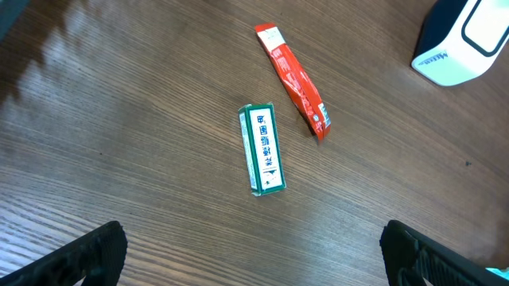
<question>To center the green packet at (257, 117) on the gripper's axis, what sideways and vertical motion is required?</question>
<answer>To center the green packet at (257, 117) on the tool axis, the gripper moves 0.1 inches to the right and 0.9 inches down.</answer>
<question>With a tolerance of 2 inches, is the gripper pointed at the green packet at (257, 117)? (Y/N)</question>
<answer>Y</answer>
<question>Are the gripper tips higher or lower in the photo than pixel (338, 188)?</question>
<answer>In the photo, the gripper tips appear lower than pixel (338, 188).</answer>
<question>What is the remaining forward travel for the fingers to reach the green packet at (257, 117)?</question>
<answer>The green packet at (257, 117) lies ahead of the gripper tips, along the gripper axis, by 7.3 inches.</answer>
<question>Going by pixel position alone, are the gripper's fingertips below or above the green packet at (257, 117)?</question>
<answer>In the picture, the gripper's fingertips are below the green packet at (257, 117).</answer>
